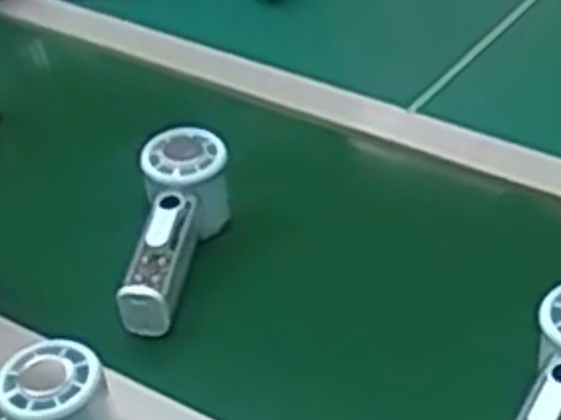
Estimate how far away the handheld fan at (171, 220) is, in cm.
76.7
